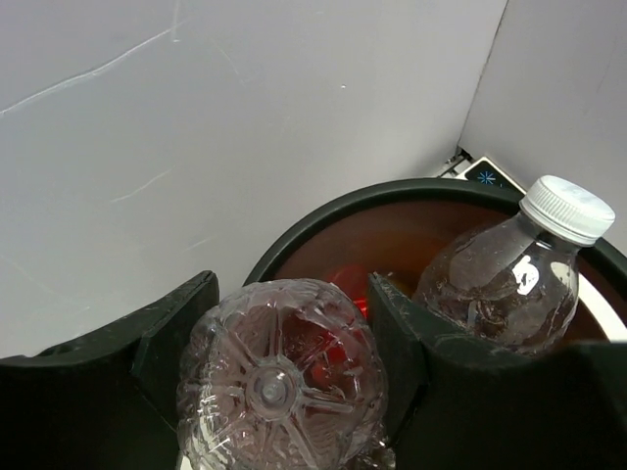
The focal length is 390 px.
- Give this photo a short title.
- Gripper holding a clear bottle
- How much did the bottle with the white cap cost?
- The photo doesn't show the price of the white-capped bottle, so I can't tell.
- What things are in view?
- There are two clear plastic bottles, black gripper fingers, a round dark-rimmed container, something red inside it, and grey walls.
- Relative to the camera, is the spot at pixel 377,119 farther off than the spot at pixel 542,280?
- yes
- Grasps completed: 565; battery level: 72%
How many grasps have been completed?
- 565 grasps
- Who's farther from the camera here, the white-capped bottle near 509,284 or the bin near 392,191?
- the bin
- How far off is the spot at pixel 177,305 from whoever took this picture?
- around 4.2 in
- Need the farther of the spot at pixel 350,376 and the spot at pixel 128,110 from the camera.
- the spot at pixel 128,110
